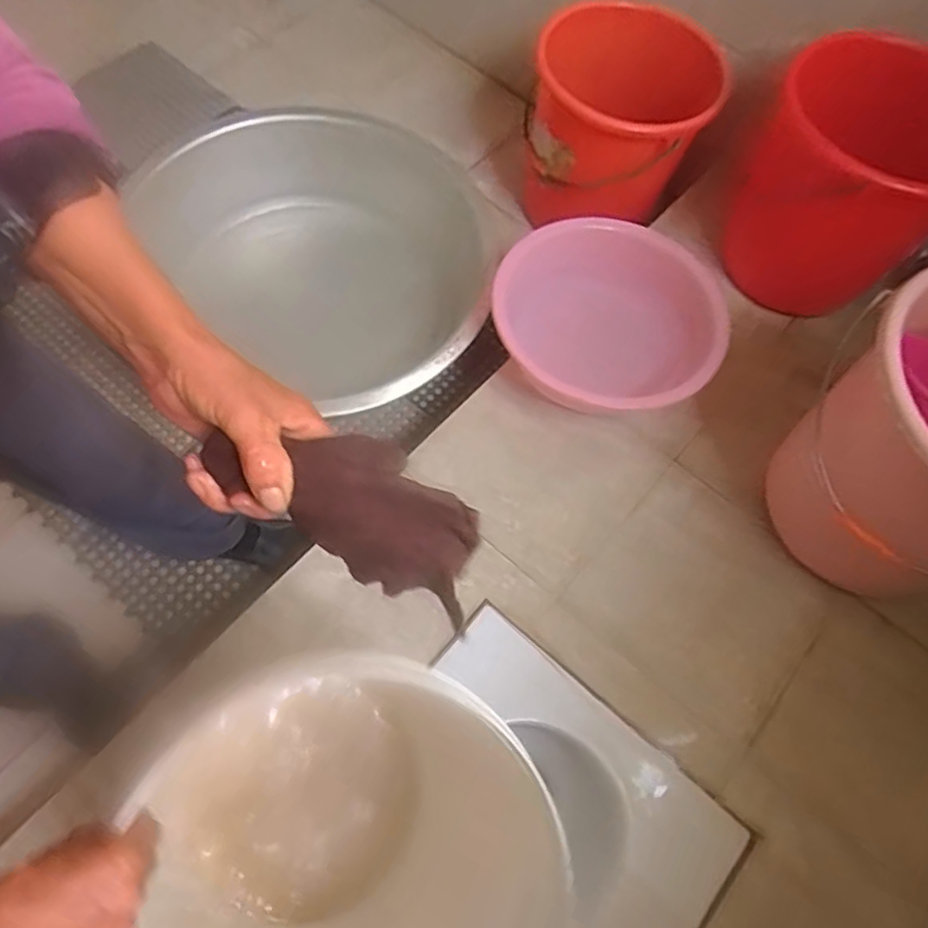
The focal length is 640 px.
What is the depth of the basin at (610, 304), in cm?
92.4
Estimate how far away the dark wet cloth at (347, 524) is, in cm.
33.5
